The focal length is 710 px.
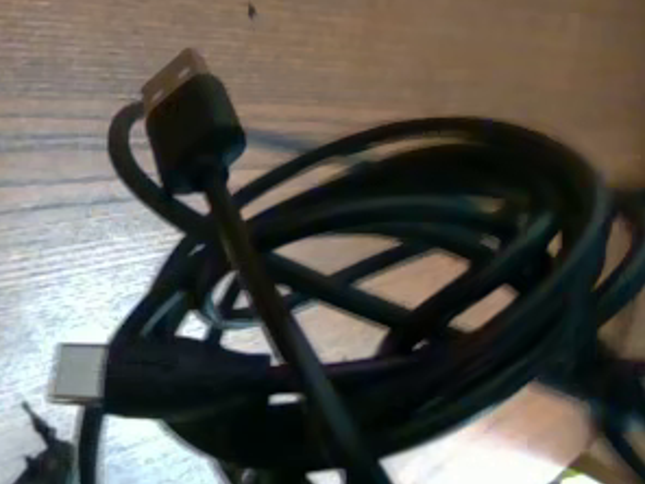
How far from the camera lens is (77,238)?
0.240 meters

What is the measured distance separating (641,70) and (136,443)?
1.776ft

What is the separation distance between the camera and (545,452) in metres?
0.755

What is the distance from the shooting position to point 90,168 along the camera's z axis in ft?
0.777

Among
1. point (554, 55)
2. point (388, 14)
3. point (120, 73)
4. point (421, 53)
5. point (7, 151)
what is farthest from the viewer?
point (554, 55)

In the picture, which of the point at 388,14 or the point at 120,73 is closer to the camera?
the point at 120,73

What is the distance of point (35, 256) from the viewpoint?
229 mm

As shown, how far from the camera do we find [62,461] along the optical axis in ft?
0.267

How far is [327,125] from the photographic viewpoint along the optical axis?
0.335 meters

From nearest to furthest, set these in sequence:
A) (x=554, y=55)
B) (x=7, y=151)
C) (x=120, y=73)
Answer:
(x=7, y=151), (x=120, y=73), (x=554, y=55)

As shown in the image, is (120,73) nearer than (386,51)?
Yes

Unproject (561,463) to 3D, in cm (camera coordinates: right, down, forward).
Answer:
(24.7, 23.5, 81.6)

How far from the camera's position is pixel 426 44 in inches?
14.99

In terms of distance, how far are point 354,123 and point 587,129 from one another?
12.03 inches

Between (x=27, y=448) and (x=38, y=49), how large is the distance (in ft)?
0.474

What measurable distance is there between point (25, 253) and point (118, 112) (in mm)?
58

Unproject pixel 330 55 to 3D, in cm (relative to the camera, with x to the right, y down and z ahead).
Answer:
(0.2, -8.3, 32.3)

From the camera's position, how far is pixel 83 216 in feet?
0.789

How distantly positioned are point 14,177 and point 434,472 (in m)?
0.431

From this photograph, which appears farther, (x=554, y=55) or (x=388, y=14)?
(x=554, y=55)

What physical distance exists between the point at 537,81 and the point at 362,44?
199 millimetres

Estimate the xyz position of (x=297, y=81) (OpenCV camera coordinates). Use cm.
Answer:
(-1.2, -6.9, 31.0)

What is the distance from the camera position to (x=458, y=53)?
1.342ft
